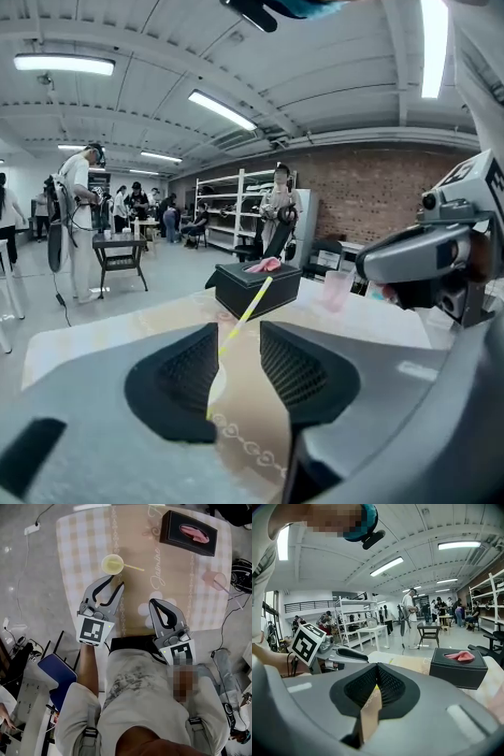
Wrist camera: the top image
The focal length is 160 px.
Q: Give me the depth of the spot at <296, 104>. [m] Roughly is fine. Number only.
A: 2.03
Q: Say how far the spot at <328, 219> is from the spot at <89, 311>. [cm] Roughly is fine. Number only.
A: 371
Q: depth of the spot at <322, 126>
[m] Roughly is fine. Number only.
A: 2.55
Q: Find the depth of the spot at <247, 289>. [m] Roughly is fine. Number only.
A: 0.32
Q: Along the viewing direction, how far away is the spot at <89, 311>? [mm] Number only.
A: 1074
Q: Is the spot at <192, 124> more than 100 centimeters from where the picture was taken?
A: yep
